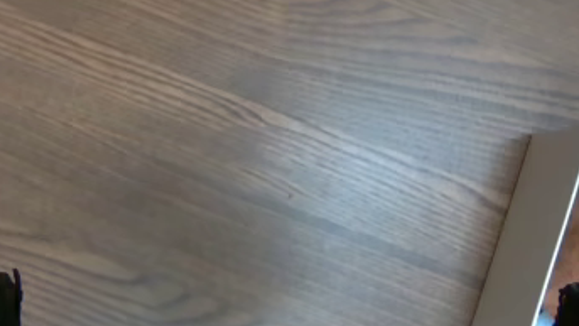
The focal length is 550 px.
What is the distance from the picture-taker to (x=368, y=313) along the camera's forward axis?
456 millimetres

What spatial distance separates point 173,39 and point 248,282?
20.9cm

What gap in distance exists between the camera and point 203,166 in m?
0.452

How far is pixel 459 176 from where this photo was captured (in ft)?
1.520

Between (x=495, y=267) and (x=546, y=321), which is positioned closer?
(x=546, y=321)

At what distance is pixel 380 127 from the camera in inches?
18.15

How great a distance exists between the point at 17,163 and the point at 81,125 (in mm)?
58

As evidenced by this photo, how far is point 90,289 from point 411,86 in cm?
30.9

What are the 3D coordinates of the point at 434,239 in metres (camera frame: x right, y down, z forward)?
(0.120, 0.062, 0.460)

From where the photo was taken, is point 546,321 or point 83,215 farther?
point 83,215

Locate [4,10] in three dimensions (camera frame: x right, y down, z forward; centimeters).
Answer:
(-23.9, -12.7, 44.7)

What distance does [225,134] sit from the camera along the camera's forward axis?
45.4cm

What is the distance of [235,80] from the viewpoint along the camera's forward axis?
1.495 ft

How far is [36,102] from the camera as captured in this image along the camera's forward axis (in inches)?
17.57

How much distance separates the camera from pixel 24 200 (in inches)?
17.45

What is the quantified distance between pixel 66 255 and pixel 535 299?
34.9 cm

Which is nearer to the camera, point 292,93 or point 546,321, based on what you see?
point 546,321

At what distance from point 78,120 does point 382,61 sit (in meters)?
0.258

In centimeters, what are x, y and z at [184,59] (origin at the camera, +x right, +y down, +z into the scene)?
(-8.8, -8.7, 45.4)

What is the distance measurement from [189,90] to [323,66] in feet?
0.373

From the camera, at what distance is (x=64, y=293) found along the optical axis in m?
0.443
